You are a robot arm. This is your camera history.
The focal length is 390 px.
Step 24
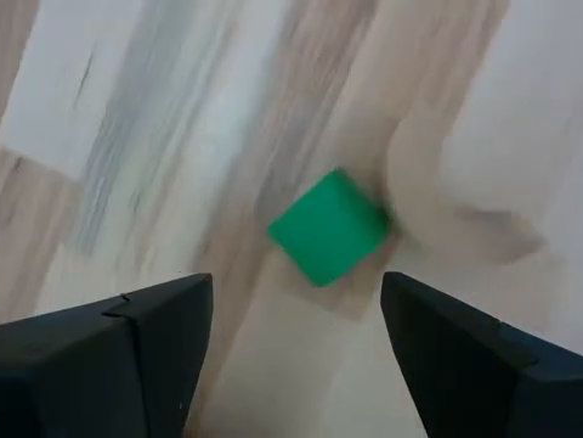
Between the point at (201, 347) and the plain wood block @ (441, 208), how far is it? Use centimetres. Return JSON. {"estimate_cm": 11.2}
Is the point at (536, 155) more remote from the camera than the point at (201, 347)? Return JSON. {"estimate": true}
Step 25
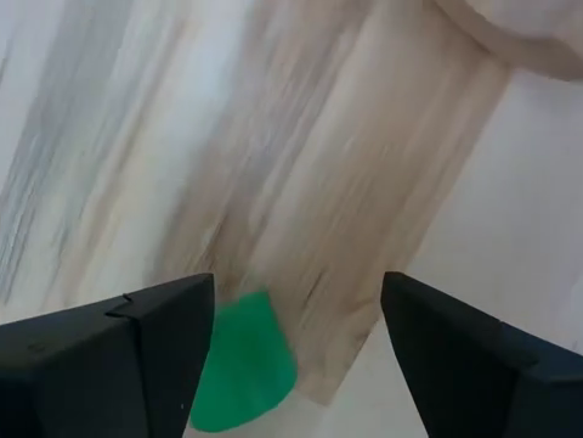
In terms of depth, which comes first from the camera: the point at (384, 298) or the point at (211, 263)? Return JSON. {"estimate": "point at (384, 298)"}
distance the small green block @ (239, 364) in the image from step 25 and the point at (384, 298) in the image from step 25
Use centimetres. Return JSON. {"estimate_cm": 4.7}
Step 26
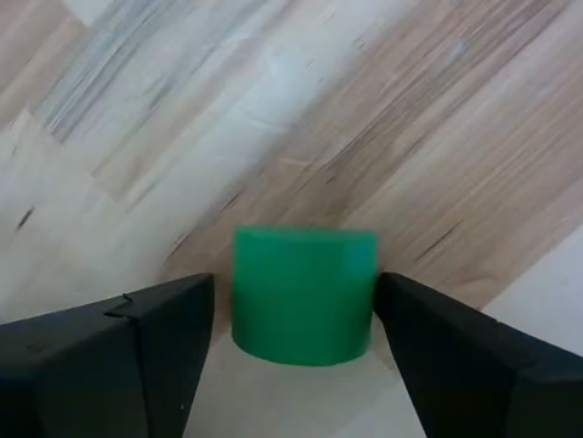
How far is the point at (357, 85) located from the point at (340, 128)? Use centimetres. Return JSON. {"estimate_cm": 1.2}
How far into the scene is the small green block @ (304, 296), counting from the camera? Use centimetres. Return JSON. {"estimate_cm": 9.7}
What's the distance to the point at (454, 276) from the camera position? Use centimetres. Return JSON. {"estimate_cm": 11.2}
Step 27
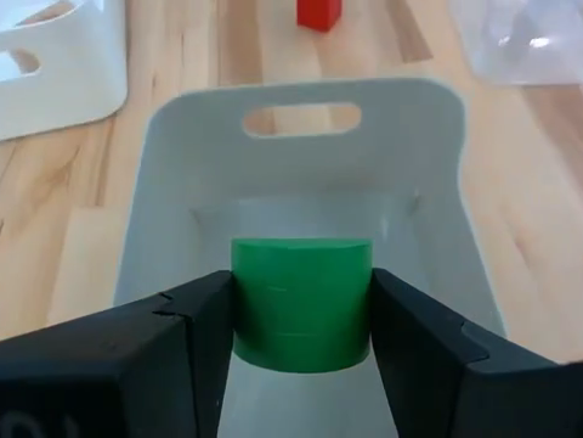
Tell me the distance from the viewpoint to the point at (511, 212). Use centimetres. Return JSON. {"estimate_cm": 24.0}
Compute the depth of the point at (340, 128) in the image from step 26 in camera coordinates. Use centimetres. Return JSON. {"estimate_cm": 10.8}
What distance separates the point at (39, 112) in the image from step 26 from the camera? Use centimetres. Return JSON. {"estimate_cm": 10.8}
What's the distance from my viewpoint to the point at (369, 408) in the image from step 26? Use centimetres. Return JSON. {"estimate_cm": 11.6}
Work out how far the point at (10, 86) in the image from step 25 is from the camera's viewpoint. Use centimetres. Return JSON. {"estimate_cm": 12.5}
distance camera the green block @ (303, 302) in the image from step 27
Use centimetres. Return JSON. {"estimate_cm": 9.5}
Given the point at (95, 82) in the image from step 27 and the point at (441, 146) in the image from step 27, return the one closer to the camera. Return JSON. {"estimate": "point at (441, 146) in the image from step 27"}
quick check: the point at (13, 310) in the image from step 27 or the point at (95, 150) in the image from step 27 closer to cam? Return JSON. {"estimate": "point at (13, 310) in the image from step 27"}
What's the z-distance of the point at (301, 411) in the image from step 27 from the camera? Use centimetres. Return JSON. {"estimate_cm": 18.3}
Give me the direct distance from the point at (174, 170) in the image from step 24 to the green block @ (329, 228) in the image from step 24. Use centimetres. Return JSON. {"estimate_cm": 7.1}
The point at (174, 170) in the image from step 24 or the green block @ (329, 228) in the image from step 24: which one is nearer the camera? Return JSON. {"estimate": "green block @ (329, 228) in the image from step 24"}
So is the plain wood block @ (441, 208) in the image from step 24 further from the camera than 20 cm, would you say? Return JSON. {"estimate": false}
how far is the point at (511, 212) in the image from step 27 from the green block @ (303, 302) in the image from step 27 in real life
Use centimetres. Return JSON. {"estimate_cm": 19.4}
